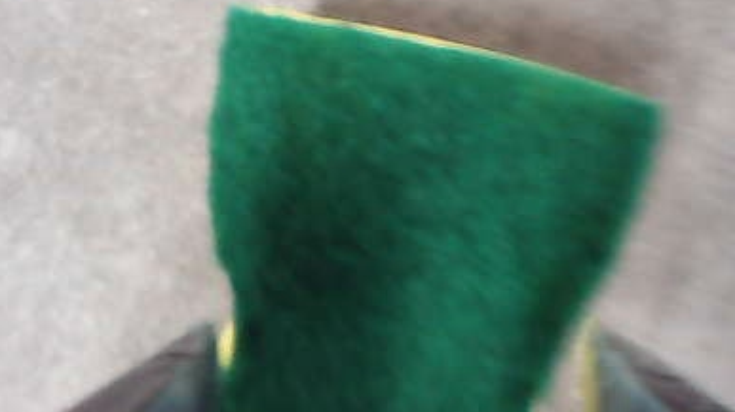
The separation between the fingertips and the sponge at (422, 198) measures 0.026 m.
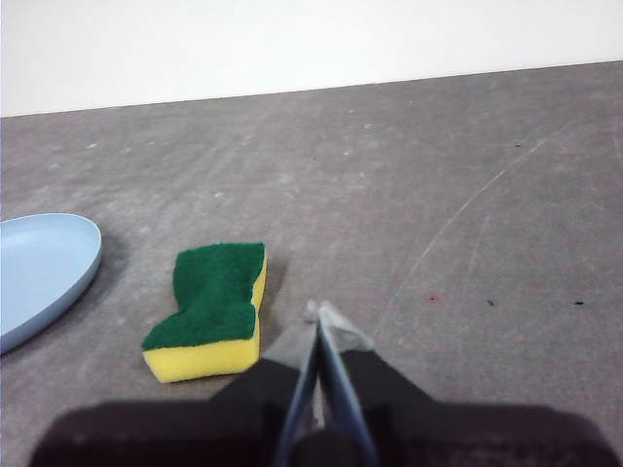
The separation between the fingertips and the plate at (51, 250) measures 0.380 m.
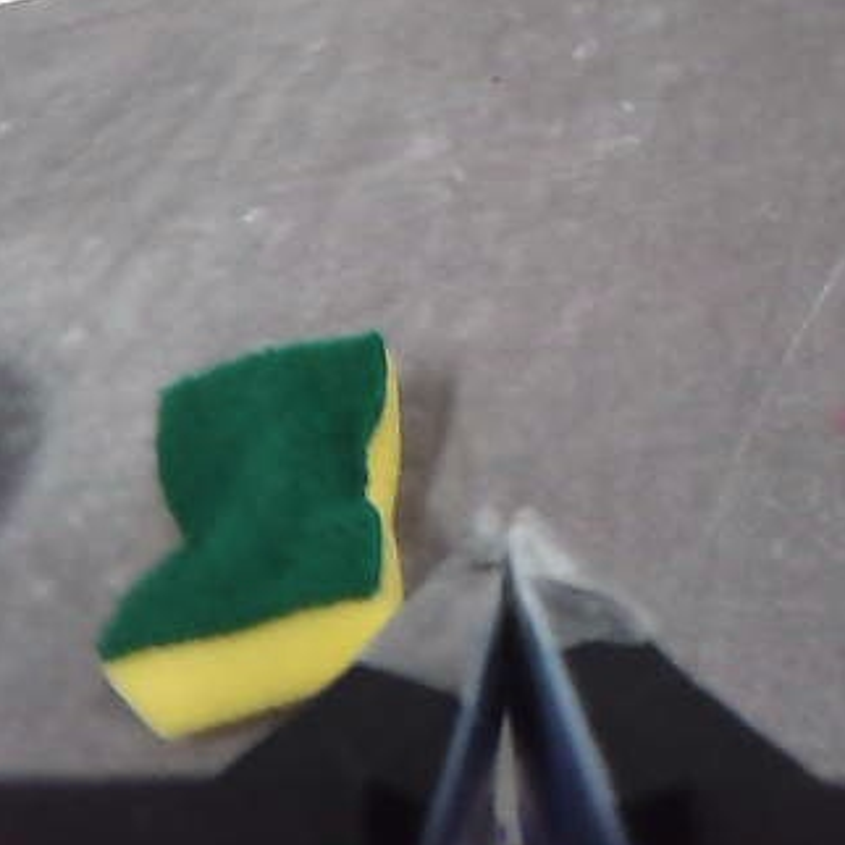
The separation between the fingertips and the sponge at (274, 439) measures 0.179 m.
